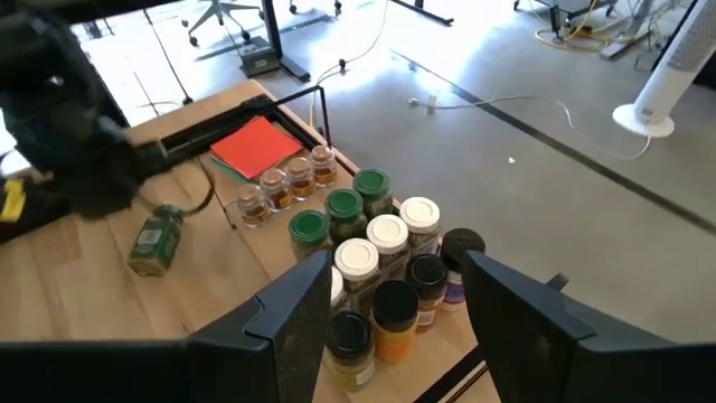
* **camera depth of the spot at <94, 18>:** 0.766 m.
* **the spot at <502, 188> depth from viewpoint:** 1.723 m.
* **the spot at <695, 97> camera distance:** 2.153 m.
* **the spot at <25, 102> depth estimate:** 0.329 m.
* **how much farther the spot at <441, 129> is than the spot at <367, 221>:** 1.588 m.
* **depth reading for the spot at <28, 261>:** 0.559 m.
* **the spot at <25, 102> distance from the spot at <441, 129>:** 1.898 m.
